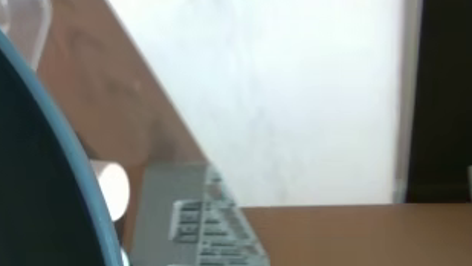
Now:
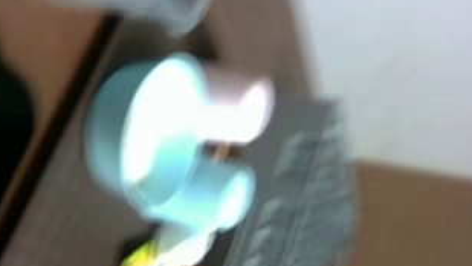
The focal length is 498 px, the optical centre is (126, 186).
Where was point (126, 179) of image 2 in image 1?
out of view
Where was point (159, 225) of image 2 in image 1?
out of view
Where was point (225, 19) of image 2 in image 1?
[86, 109]
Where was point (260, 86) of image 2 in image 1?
[117, 166]
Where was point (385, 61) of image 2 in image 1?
[251, 118]
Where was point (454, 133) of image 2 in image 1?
[331, 168]
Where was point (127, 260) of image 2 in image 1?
out of view
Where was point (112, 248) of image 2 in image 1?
out of view
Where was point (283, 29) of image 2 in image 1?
[152, 106]
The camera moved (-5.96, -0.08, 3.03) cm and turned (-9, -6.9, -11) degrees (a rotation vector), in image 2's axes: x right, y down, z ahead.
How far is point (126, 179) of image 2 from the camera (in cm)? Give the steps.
Same point in image 1: out of view, so can't triangulate
Depth ≈ 37.9 cm
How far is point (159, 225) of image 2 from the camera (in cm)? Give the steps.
Same point in image 1: out of view, so can't triangulate
Depth ≈ 51.3 cm
